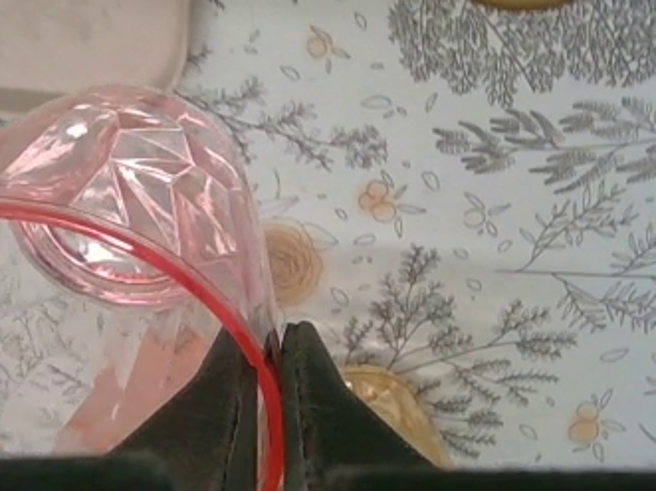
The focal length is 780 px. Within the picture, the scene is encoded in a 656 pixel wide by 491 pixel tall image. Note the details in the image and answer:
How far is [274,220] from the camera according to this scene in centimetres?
32.6

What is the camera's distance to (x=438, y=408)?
35.3 cm

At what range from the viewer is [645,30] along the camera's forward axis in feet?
0.973

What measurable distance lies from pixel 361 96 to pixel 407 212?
0.052 meters

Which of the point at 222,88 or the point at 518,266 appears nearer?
the point at 222,88

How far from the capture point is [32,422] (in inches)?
6.88

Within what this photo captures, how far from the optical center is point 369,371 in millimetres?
339

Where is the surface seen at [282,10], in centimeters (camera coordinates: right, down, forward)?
(-1.8, -9.0, 29.7)

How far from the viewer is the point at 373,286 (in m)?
0.334

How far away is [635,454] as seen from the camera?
0.358m

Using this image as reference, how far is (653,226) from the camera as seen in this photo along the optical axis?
0.322 meters

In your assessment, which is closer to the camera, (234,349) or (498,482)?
(498,482)

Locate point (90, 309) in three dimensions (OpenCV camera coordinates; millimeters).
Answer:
(-59, 16, 191)

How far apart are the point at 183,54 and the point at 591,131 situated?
0.530 feet

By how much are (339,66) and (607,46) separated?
10.1 centimetres

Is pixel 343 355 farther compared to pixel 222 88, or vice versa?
pixel 343 355

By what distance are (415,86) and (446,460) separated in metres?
0.170
